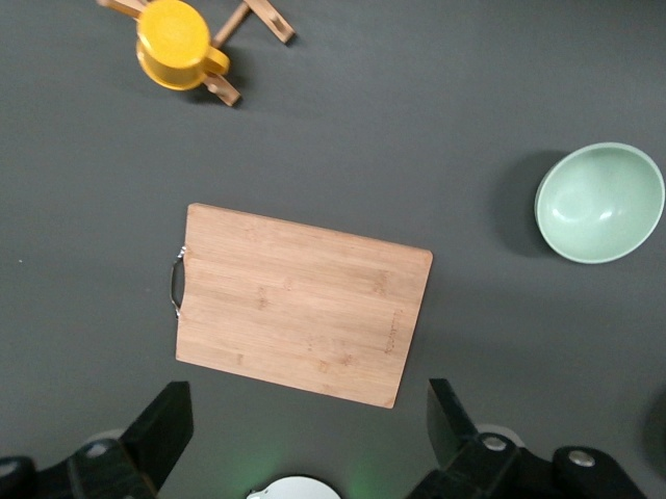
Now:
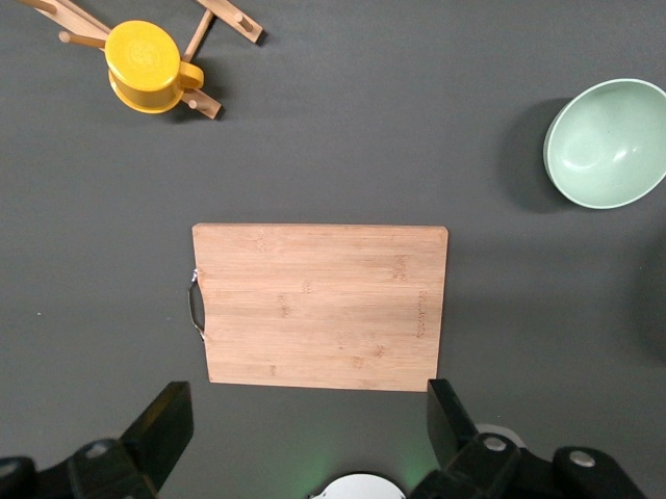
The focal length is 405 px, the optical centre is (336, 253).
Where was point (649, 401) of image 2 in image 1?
hidden
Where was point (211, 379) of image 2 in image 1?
[178, 357]
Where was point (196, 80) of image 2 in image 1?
[220, 66]
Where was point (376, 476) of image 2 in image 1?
[319, 481]
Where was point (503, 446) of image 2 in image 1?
on the gripper
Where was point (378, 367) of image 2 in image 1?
[342, 375]
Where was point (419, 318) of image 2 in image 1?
[390, 335]
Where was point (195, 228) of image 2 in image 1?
[191, 206]
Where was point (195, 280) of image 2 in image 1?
[181, 256]
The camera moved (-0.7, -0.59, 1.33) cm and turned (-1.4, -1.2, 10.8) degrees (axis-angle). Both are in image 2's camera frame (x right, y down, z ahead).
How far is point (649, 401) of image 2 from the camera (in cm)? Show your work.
Same point in image 1: hidden, so can't triangulate
Estimated depth ≈ 56.1 cm
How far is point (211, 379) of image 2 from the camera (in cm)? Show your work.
Same point in image 1: (178, 357)
Lens distortion: small
Corrected for the turn = (178, 357) rotated by (1.4, 1.2, -10.8) degrees = (210, 372)
Shift in y = 372 - 379 = -7 px, too small to triangulate
Estimated depth ≈ 59.5 cm
